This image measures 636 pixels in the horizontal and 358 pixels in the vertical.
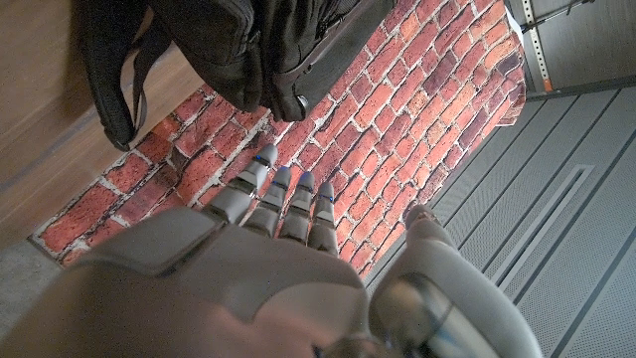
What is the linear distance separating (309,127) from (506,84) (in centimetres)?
91.3

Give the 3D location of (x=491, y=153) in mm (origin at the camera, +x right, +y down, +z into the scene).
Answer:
(1434, -260, 1872)

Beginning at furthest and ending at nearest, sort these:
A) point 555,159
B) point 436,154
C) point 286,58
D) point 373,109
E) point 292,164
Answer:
point 555,159, point 436,154, point 373,109, point 292,164, point 286,58

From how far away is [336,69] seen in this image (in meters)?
0.316

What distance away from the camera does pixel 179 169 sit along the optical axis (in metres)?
0.604

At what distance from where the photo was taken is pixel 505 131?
1.931 m

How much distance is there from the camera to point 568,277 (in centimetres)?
109.9

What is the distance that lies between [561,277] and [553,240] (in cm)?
20.6

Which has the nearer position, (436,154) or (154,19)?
(154,19)

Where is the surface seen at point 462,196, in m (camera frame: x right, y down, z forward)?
(1.128, 0.070, 1.775)

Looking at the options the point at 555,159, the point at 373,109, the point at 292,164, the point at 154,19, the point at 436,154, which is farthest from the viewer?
the point at 555,159

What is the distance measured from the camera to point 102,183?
0.567 meters

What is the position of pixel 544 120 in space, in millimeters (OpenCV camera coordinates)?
(1757, -483, 1749)

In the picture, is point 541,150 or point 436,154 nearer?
point 436,154

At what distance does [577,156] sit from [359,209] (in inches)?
65.33

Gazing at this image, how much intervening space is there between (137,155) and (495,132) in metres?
2.507

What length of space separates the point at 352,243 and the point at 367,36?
0.645 metres

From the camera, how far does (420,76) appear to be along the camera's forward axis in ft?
2.767

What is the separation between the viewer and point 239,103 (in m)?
0.267

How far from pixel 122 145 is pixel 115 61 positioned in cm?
10.1

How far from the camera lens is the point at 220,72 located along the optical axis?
0.657ft

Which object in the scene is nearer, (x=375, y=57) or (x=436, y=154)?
(x=375, y=57)

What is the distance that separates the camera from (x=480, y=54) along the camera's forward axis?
909 millimetres
